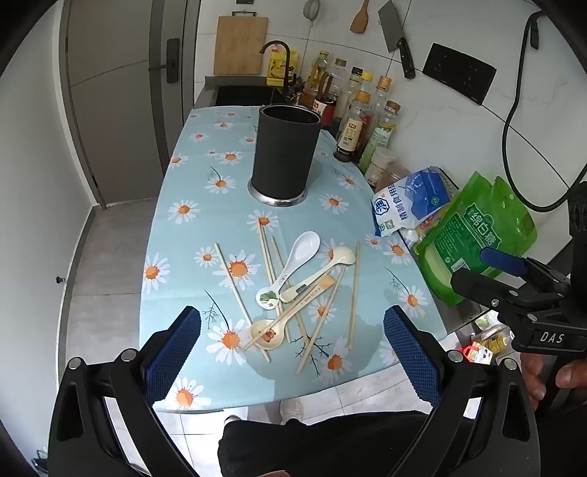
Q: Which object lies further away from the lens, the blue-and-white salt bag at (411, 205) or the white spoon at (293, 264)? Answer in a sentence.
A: Of the pair the blue-and-white salt bag at (411, 205) and the white spoon at (293, 264), the one farther out is the blue-and-white salt bag.
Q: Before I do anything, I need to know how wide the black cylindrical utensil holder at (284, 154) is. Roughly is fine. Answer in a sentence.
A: The width across the black cylindrical utensil holder at (284, 154) works out to 10 cm.
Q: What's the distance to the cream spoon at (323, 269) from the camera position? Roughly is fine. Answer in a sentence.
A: The cream spoon at (323, 269) has a depth from the camera of 34 cm.
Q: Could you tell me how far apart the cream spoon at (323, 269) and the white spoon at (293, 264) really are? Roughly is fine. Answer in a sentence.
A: distance from the cream spoon at (323, 269) to the white spoon at (293, 264) is roughly 5 cm
